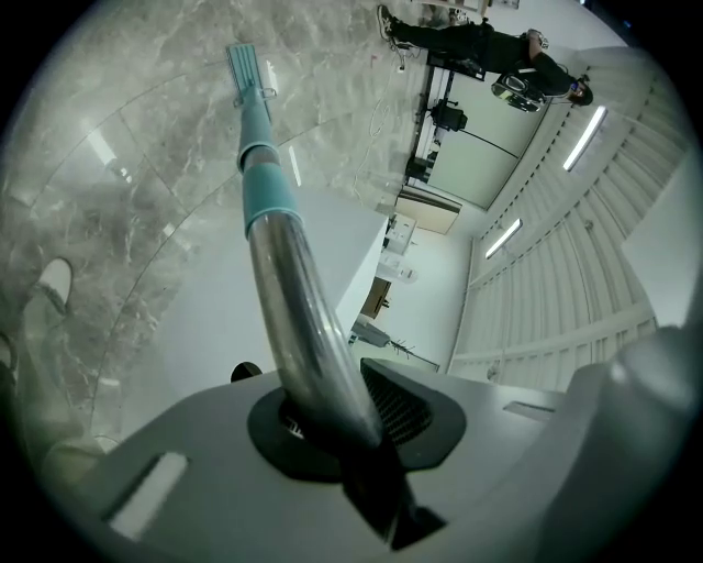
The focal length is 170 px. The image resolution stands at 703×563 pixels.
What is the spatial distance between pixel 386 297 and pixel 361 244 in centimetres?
349.3

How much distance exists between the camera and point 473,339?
2.942 metres

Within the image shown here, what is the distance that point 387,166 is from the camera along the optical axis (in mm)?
2230

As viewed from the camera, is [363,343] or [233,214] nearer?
[233,214]

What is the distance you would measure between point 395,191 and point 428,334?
11.620ft

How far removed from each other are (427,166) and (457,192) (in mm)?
1274

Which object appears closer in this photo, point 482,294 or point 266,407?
point 266,407

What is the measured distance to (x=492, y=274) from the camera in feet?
10.241

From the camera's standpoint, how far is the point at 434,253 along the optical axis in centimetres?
437.6

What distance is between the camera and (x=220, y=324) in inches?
16.22

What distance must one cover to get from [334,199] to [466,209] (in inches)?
202.67

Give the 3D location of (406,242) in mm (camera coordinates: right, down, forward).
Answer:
(1428, -995, 4103)

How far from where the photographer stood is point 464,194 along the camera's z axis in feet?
13.051

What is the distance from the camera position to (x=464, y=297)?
3.876 m

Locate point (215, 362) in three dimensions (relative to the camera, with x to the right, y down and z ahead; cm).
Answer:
(-38.6, 23.2, 36.5)

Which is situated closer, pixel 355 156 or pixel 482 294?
pixel 355 156

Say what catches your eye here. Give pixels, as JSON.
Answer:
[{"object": "teal sleeve", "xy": [263, 176]}]

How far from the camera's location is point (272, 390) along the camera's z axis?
0.215 feet
